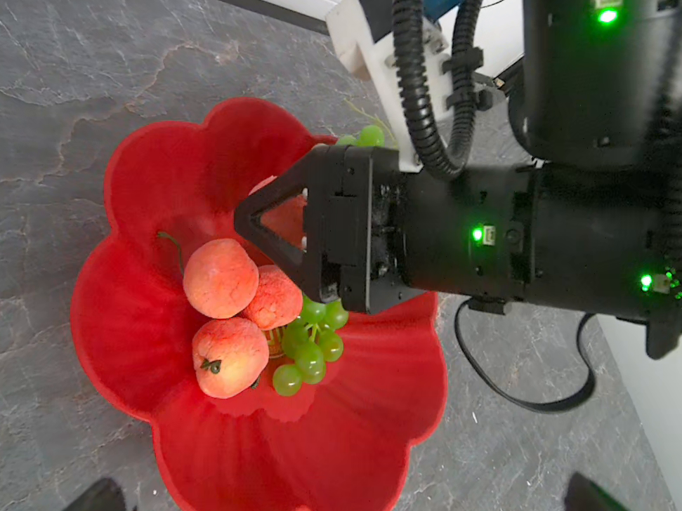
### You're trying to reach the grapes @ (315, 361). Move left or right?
left

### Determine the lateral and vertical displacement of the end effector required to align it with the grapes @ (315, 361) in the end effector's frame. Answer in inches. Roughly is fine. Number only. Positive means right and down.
[-1, 5]

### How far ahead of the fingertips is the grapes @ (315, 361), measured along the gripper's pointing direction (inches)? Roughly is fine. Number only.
7

